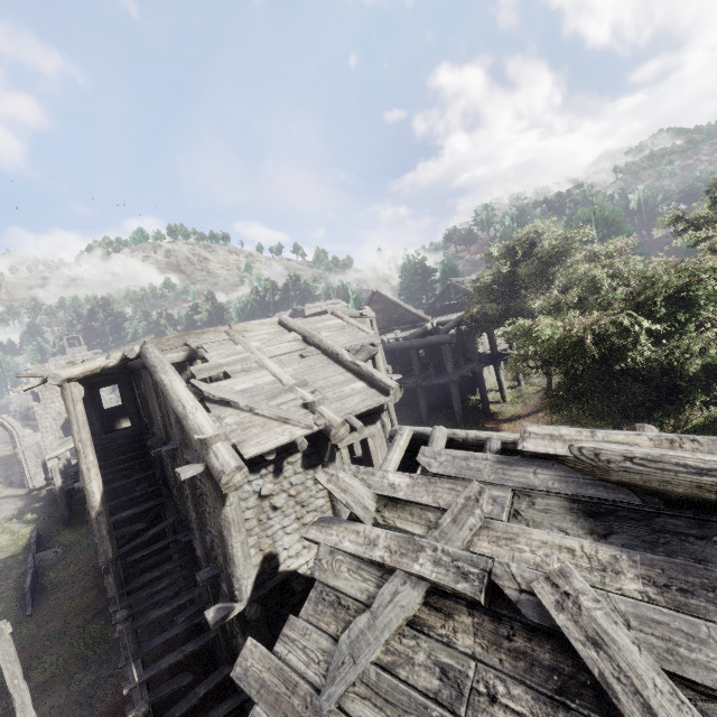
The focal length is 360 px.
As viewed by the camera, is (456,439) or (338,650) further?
(456,439)

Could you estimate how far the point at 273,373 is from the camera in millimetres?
10211

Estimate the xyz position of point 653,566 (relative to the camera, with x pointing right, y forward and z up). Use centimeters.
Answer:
(233, 283, -164)

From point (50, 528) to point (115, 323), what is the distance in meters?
60.2

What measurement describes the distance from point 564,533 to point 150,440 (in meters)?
11.8

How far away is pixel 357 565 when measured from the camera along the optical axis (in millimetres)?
4145

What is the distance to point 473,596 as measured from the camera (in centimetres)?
323

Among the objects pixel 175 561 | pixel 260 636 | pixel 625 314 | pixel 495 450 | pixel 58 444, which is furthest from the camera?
pixel 58 444

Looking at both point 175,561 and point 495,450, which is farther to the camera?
point 175,561

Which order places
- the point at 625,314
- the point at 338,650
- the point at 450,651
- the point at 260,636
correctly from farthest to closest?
the point at 625,314 → the point at 260,636 → the point at 338,650 → the point at 450,651

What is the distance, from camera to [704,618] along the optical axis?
2.49m

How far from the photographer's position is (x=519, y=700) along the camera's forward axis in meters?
2.66

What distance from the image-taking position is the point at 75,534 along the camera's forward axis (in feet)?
75.7

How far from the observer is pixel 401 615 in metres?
3.44

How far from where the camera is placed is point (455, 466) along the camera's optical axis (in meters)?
4.44

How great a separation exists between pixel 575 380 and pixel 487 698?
9036 mm

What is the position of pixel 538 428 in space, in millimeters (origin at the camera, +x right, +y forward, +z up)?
(2077, 4141, -809)

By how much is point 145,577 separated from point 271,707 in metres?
9.43

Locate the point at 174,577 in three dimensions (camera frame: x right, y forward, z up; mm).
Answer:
(-5506, 10711, -6544)

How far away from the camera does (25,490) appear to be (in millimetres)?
31438

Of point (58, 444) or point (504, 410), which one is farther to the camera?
point (58, 444)

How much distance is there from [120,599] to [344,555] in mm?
9790

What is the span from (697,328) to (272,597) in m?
12.1
